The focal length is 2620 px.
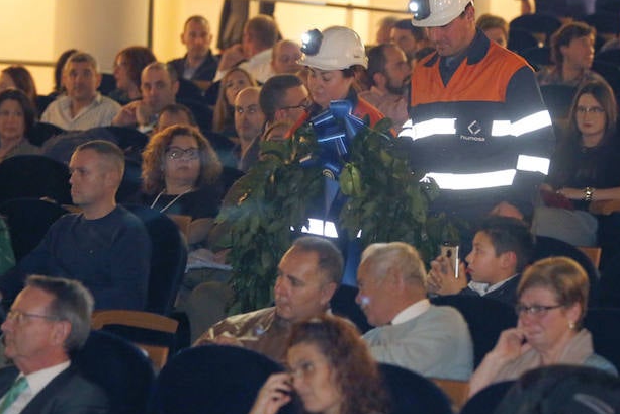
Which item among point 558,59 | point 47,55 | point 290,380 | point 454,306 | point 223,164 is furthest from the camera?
point 47,55

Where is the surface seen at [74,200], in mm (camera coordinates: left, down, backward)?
(956, -25, -10640)

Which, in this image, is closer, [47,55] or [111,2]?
[111,2]

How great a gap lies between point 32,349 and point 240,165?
228 inches

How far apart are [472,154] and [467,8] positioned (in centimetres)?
59

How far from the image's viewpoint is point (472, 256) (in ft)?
30.0

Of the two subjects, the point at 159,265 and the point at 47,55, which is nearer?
the point at 159,265

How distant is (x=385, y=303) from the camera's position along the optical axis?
8.38 m

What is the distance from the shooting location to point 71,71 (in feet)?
53.7

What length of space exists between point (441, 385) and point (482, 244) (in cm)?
156

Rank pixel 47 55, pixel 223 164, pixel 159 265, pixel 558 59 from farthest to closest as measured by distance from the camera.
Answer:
1. pixel 47 55
2. pixel 558 59
3. pixel 223 164
4. pixel 159 265

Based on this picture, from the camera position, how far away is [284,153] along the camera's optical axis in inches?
386

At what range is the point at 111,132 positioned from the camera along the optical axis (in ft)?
48.4

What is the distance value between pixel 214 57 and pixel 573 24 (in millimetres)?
4635

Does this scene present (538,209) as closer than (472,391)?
No

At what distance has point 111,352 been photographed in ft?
25.8

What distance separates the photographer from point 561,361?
7.43 metres

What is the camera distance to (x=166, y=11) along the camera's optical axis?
27329 mm

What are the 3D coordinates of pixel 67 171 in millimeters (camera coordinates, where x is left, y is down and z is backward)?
(1227, -179, -13255)

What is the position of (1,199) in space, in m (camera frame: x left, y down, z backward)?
(1.54, -0.04, -13.11)

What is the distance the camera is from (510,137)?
9.93m

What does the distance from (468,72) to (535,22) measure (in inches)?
451

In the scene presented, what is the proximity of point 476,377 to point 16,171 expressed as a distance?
5.93 metres
